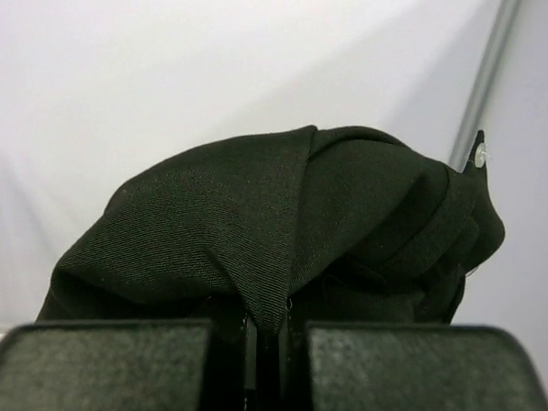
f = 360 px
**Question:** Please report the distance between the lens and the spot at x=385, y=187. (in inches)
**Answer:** 4.5 inches

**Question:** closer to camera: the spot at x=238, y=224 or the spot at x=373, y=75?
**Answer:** the spot at x=238, y=224

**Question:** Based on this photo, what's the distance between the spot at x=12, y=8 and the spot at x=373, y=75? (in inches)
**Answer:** 24.5 inches

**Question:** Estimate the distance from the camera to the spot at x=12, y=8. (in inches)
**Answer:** 23.6 inches

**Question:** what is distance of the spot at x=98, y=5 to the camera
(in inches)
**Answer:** 23.4 inches

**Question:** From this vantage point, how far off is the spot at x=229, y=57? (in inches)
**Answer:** 24.5 inches

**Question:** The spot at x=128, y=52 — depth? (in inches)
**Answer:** 24.6 inches

